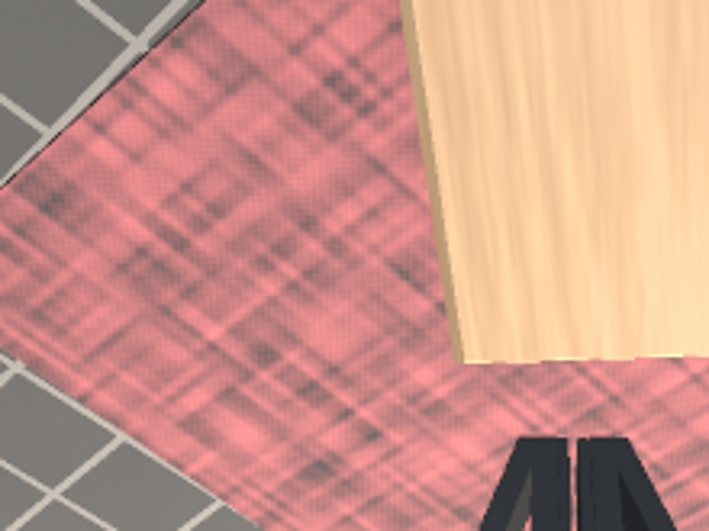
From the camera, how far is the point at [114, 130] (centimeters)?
20.7 centimeters
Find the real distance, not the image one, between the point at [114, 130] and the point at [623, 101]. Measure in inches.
4.2 inches
